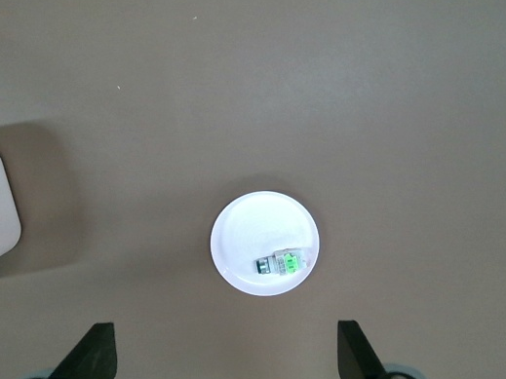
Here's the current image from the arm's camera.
> What's the actual width across the white plate?
7.3 inches
> how far away is the white plate from the camera in this shot
25.5 inches
